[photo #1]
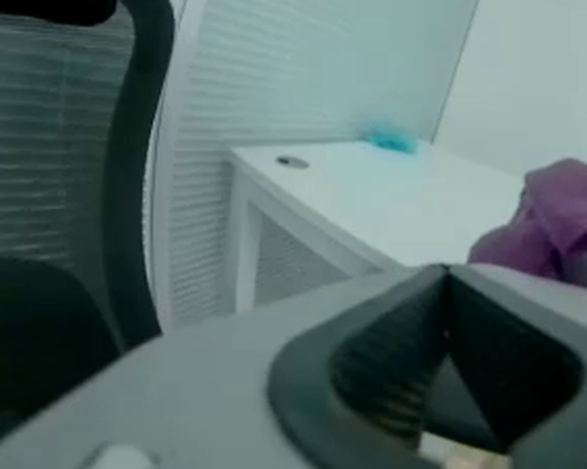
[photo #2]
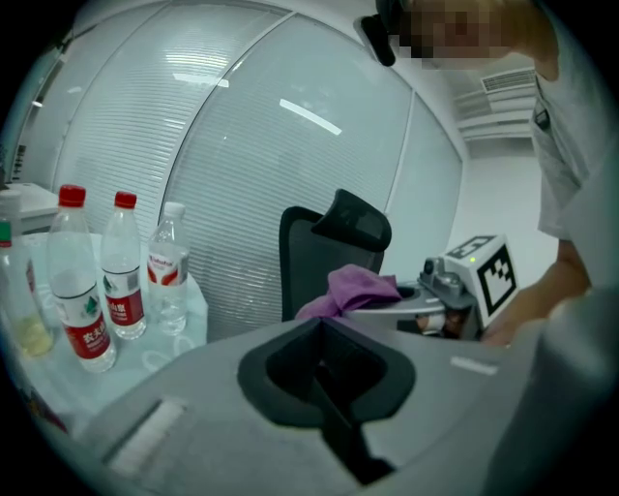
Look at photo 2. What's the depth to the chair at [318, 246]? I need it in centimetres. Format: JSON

{"answer_cm": 52.7}

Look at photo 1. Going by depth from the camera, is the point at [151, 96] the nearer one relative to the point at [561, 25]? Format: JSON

{"answer": true}

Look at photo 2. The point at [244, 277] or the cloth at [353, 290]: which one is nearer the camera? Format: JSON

{"answer": "cloth at [353, 290]"}

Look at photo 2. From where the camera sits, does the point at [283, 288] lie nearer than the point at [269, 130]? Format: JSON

{"answer": true}

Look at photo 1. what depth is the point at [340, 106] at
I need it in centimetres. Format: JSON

{"answer_cm": 80.6}

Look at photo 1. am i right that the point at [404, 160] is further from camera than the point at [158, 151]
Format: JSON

{"answer": true}

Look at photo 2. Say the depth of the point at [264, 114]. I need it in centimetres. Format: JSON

{"answer_cm": 52.6}

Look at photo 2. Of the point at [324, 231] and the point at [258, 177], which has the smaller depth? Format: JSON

{"answer": "point at [324, 231]"}

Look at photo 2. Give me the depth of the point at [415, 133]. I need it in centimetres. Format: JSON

{"answer_cm": 83.9}

